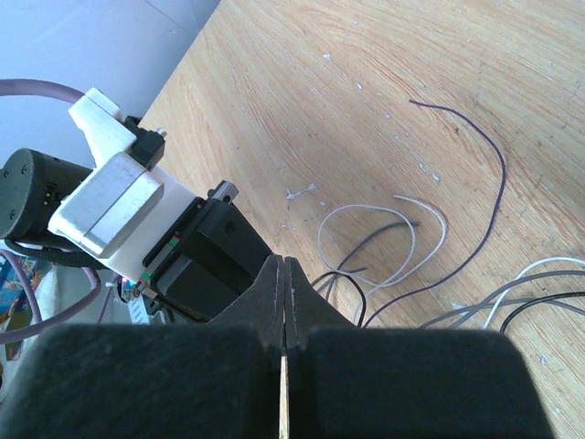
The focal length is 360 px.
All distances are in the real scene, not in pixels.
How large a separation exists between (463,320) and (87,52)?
2.332ft

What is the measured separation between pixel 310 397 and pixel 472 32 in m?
0.356

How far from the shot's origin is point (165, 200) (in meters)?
0.195

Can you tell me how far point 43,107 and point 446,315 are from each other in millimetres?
755

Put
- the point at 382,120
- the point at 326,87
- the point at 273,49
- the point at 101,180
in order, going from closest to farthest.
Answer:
the point at 101,180 < the point at 382,120 < the point at 326,87 < the point at 273,49

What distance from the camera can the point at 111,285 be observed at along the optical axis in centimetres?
59.6

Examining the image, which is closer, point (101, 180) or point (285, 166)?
point (101, 180)

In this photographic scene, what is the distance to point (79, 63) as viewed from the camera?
0.631 meters

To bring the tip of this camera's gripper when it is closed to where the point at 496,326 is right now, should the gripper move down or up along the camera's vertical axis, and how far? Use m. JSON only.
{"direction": "down", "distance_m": 0.054}

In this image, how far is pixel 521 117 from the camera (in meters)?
0.262

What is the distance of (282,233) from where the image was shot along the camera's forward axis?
388mm

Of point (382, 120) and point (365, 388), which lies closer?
point (365, 388)

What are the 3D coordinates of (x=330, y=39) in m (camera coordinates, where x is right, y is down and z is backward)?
(0.041, -0.207, -0.407)

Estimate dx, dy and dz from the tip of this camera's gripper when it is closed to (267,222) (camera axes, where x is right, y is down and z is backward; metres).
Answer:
(-0.025, -0.017, -0.258)

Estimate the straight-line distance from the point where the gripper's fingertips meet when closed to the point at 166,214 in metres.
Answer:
0.084

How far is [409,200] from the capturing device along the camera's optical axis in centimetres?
30.4

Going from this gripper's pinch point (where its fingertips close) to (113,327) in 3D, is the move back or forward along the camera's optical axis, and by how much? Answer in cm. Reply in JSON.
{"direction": "back", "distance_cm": 11.5}

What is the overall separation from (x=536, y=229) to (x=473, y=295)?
0.062m

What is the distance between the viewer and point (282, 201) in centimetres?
39.8

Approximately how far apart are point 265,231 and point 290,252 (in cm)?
4.6

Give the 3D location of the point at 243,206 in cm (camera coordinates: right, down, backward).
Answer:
(-6.2, -1.9, -43.9)

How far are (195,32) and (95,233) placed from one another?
64.7 cm

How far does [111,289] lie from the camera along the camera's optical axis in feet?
2.011

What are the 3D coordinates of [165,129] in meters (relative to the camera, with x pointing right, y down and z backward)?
(-0.223, -0.160, -0.619)

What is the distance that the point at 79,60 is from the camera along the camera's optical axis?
0.627 m

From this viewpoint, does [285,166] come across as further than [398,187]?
Yes

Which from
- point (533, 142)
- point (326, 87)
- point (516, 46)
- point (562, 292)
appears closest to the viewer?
point (562, 292)
